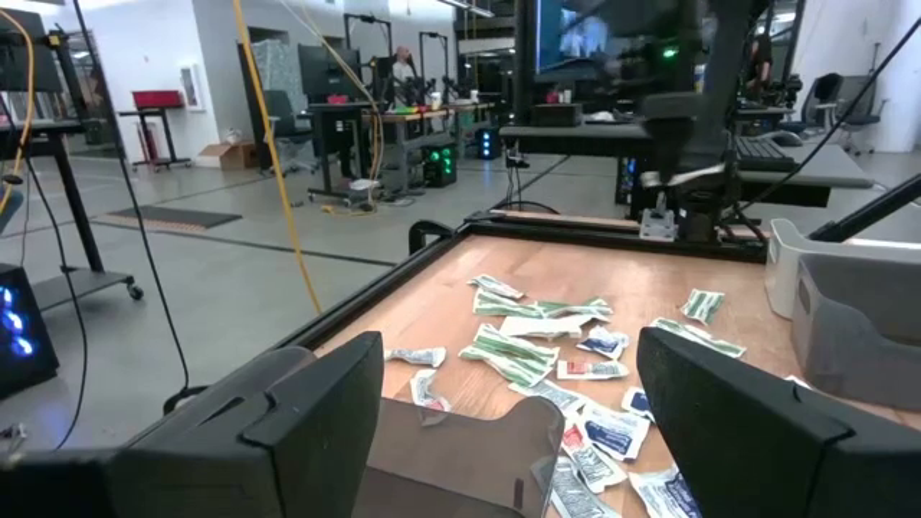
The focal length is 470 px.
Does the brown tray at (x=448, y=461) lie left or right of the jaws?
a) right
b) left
b
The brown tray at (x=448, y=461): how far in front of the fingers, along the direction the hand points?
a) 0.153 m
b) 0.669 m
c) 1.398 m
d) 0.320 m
a
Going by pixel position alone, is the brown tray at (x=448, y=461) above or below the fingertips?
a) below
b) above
a
